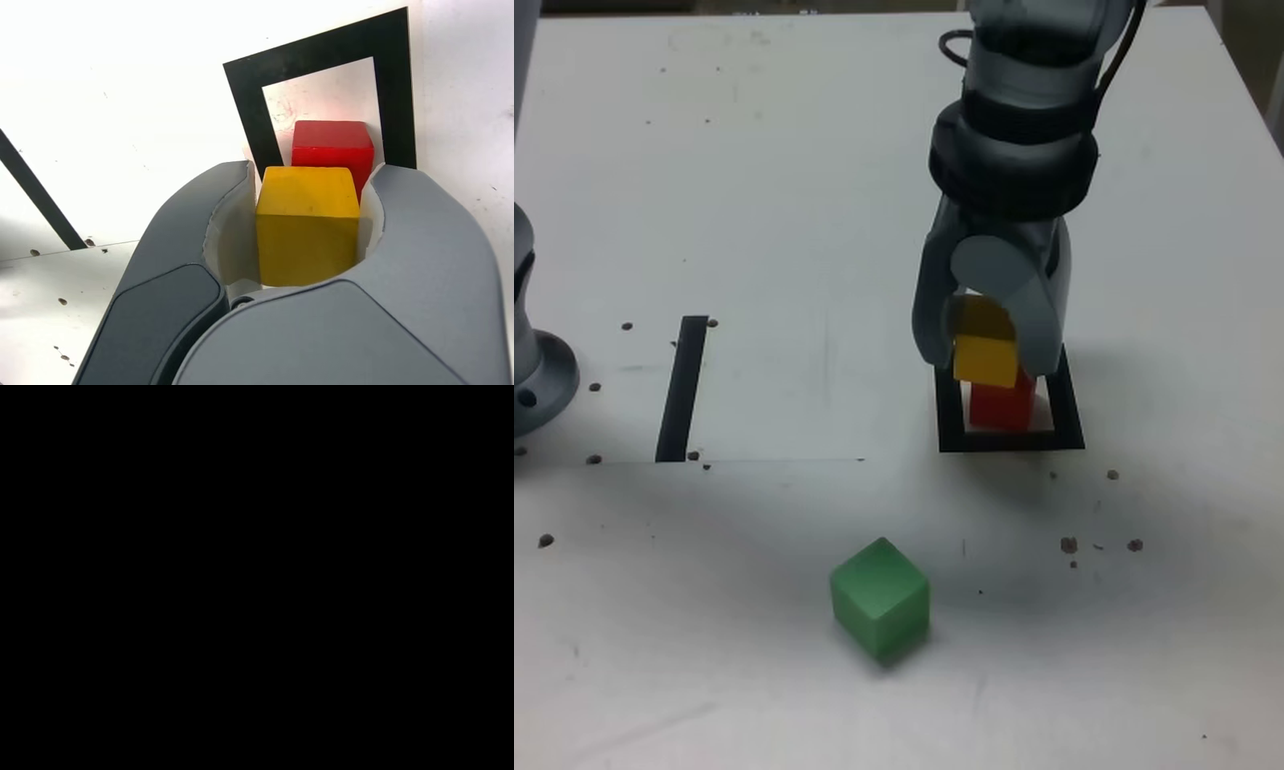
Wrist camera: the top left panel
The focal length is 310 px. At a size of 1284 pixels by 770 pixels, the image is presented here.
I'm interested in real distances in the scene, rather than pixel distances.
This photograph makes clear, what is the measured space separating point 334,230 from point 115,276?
0.242 metres

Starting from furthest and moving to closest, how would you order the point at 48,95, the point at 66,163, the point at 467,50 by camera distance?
the point at 66,163 > the point at 48,95 > the point at 467,50

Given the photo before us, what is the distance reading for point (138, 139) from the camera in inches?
8.28

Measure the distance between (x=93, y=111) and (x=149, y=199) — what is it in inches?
2.82

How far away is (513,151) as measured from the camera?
7.03 inches

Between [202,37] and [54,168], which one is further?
[54,168]

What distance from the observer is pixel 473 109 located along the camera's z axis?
170mm

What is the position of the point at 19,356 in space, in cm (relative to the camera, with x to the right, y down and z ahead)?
(-30.3, 21.2, 40.2)

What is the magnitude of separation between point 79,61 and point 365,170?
17.7 cm

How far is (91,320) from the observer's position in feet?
1.097

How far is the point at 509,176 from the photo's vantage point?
186 mm

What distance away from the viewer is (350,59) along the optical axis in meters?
0.166

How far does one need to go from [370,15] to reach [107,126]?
17.1cm

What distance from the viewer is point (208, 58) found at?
176 millimetres

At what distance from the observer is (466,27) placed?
0.497ft

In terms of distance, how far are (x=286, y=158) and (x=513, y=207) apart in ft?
0.483

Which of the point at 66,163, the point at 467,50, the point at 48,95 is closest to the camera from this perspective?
the point at 467,50

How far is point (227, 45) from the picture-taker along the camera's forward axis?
0.171m

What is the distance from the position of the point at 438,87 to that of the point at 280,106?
0.281ft

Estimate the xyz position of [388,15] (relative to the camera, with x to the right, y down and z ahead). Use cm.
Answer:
(6.6, -8.8, 15.3)

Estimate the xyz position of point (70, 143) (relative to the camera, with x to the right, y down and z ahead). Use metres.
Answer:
(-0.130, -0.035, 0.219)

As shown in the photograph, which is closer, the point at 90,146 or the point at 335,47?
the point at 335,47
